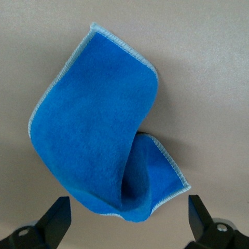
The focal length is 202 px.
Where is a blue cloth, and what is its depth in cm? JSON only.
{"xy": [100, 150], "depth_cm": 15.5}
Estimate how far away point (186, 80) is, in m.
0.20
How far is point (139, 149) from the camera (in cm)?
19.7
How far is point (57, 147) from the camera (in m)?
0.18
